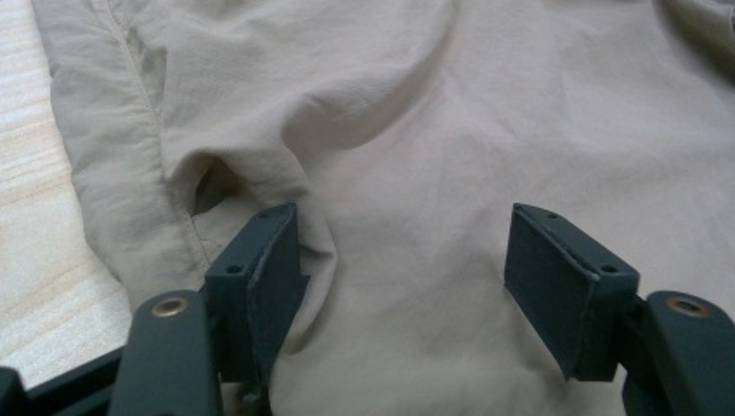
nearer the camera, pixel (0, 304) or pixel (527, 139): pixel (0, 304)
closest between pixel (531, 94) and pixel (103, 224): pixel (103, 224)
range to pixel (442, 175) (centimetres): 12
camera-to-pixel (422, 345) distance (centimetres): 9
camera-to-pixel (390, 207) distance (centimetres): 10
